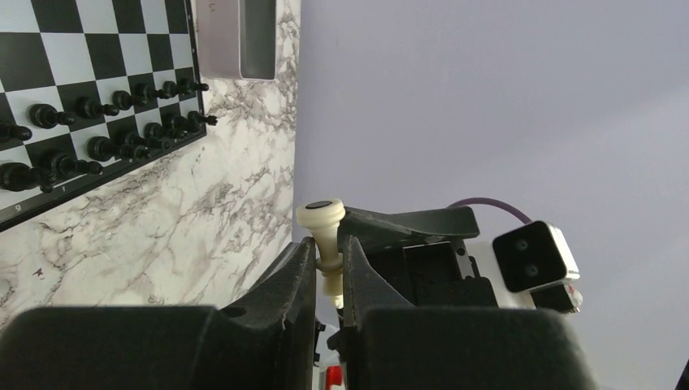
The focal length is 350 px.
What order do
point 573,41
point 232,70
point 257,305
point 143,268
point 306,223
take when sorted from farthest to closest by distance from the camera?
1. point 573,41
2. point 232,70
3. point 143,268
4. point 306,223
5. point 257,305

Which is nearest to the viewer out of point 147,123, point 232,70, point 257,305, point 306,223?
point 257,305

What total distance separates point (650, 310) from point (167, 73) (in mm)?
1059

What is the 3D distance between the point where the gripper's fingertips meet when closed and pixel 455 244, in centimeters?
12.2

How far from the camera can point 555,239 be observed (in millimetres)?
231

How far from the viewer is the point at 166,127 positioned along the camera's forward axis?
0.340m

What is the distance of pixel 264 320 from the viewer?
6.5cm

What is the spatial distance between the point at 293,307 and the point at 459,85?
0.754 meters

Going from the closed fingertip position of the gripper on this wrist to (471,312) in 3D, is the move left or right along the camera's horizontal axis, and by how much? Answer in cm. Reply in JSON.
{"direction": "right", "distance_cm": 1.9}

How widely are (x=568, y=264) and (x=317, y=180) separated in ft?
2.196

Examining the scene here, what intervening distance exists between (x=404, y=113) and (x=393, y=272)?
23.75 inches

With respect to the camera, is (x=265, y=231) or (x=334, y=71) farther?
(x=334, y=71)

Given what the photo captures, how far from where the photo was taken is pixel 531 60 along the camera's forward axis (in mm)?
702

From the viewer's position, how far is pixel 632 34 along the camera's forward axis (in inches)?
25.94

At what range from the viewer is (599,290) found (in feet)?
2.663

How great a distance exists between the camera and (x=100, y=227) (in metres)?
0.301

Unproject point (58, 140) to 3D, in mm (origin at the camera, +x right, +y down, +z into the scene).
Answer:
(-197, -40, 237)

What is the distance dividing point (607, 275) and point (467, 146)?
0.441 m

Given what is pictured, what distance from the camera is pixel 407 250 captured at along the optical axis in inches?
9.47

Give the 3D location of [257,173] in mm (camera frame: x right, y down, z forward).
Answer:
(-158, -45, 614)

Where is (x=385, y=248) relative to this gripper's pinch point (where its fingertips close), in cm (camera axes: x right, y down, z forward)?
(3.0, 1.1, 6.5)

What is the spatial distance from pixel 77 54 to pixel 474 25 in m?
0.684

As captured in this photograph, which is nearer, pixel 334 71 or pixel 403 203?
pixel 334 71

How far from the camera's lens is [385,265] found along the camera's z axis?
23.0cm

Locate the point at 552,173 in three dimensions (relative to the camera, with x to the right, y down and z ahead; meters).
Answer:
(0.442, -0.055, 0.757)

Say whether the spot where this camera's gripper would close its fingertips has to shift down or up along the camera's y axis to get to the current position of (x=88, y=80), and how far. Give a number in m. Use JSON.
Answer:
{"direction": "up", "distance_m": 0.106}
